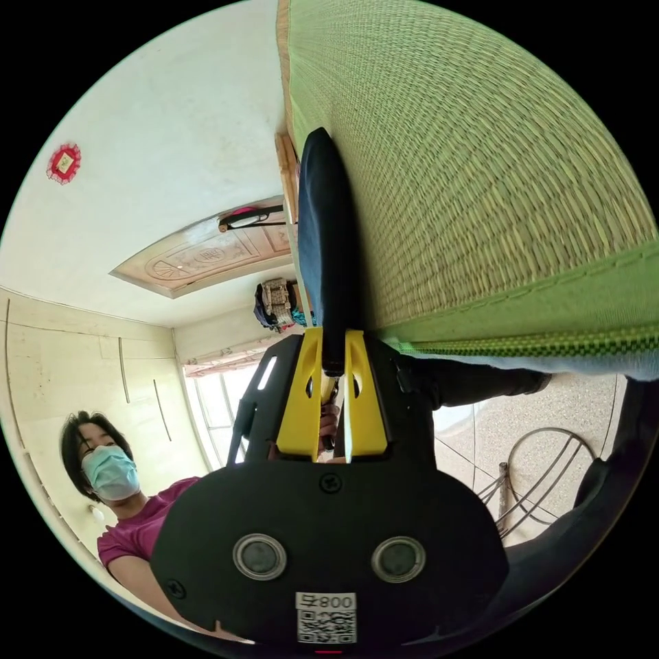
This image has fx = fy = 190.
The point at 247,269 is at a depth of 2.47 meters.
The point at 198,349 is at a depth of 3.67 meters.
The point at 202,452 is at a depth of 3.68 meters.
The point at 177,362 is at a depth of 3.64 meters.
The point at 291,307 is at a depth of 2.89 meters.
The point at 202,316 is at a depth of 3.53 meters.
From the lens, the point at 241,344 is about 3.73 meters away.
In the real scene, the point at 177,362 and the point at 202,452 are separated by 2.31 meters, point to point.
